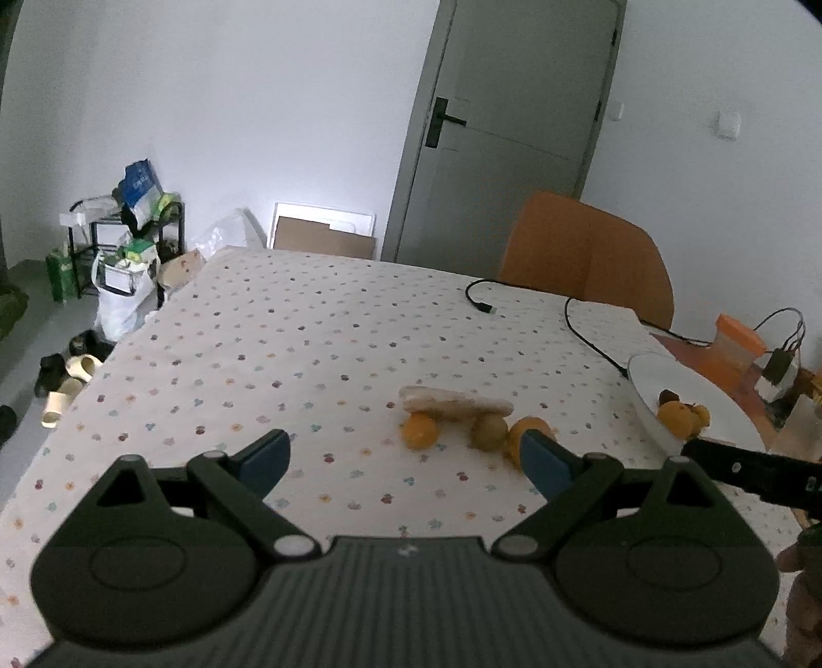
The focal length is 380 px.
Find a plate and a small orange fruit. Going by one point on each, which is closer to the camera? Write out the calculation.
Plate: at (652, 372), depth: about 38.3 cm
Small orange fruit: at (421, 432), depth: about 24.8 cm
Depths: 24.8 < 38.3
Closer: small orange fruit
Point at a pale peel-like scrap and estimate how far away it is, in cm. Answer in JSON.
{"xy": [443, 404], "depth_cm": 25.5}
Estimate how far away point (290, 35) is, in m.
1.179
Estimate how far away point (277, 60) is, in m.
1.236
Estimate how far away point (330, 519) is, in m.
0.195
